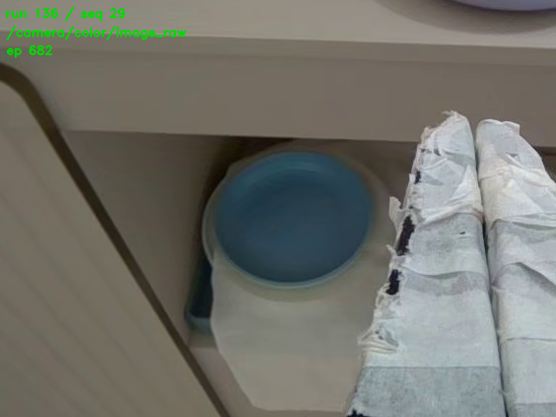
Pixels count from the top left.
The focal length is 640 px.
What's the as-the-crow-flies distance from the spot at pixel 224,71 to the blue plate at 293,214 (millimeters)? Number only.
421
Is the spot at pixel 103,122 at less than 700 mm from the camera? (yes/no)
Yes
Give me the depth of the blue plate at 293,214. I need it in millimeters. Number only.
849
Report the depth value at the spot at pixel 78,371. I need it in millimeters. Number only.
895
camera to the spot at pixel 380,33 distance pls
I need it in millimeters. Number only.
404
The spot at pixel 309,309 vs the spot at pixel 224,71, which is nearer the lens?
spot at pixel 224,71
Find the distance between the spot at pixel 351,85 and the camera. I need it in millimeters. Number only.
430
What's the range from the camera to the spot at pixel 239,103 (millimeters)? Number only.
465
